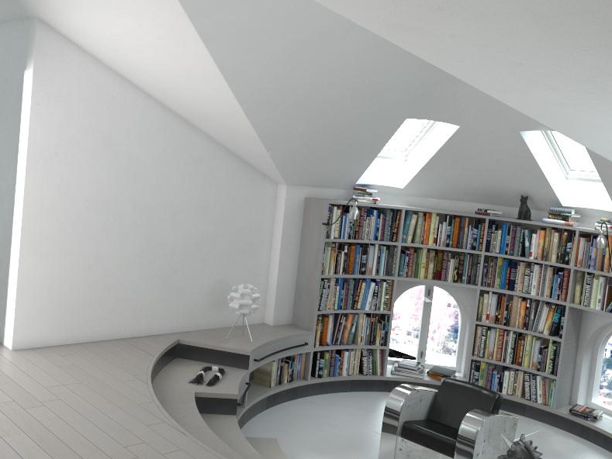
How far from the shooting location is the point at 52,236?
5.58 metres

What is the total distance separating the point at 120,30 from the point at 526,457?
12.3 feet

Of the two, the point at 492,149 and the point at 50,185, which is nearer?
the point at 50,185

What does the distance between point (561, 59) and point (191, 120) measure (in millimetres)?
3887

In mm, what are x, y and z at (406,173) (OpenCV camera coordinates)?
(1112, -620, 7562)

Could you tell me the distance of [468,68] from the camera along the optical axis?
338cm

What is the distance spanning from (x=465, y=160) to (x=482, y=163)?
7.3 inches

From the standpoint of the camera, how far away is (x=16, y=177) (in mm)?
5470

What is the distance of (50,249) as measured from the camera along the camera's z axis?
5579mm

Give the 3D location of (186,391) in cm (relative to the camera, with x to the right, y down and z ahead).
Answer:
(-94, 128, 546)

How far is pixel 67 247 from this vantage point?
5.68 meters

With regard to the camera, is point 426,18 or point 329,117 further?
point 329,117

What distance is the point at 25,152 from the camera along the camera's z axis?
5355mm

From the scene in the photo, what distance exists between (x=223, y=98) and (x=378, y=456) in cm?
325

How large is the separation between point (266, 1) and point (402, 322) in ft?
67.2

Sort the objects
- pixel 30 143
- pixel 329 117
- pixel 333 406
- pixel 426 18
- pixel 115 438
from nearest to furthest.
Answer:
pixel 426 18 < pixel 115 438 < pixel 30 143 < pixel 329 117 < pixel 333 406

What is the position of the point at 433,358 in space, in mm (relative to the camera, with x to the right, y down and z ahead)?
(4527, 4591, 24559)

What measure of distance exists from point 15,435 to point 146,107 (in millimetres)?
3027

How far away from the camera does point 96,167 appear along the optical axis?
5.75 meters

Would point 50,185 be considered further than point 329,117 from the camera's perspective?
No

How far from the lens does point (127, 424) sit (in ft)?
14.0

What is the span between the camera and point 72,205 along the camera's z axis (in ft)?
18.5

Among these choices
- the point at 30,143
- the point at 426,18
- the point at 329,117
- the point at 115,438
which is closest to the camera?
the point at 426,18
